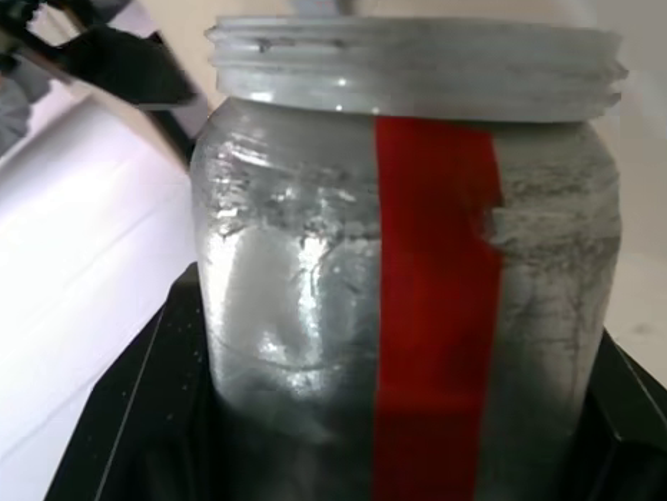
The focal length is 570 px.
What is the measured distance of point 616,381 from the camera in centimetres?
6.8

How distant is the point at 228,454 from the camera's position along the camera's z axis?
0.218ft

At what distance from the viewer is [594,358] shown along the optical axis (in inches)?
2.55

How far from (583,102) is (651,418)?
3.6 cm

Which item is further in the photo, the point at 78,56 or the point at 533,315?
the point at 78,56

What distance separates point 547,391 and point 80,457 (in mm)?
49

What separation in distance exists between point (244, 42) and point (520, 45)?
29 millimetres

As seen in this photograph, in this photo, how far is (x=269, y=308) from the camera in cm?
5.9

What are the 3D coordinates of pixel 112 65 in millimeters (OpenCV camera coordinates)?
(-92, -77, 229)

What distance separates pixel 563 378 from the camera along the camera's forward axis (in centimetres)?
6.0

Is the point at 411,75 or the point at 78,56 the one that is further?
the point at 78,56

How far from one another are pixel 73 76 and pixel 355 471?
22.4 cm

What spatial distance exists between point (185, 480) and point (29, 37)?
0.214 metres

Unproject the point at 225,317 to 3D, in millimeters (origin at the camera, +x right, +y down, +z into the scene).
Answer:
(-12, 7, 61)

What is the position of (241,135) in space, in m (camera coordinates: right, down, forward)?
(-0.010, -0.012, 0.060)

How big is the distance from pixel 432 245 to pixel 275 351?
0.77 inches

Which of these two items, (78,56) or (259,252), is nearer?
(259,252)

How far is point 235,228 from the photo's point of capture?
59 mm

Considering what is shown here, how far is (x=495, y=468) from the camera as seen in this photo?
0.061 meters

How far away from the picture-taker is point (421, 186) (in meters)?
0.055

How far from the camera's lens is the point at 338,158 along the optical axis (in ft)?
0.184
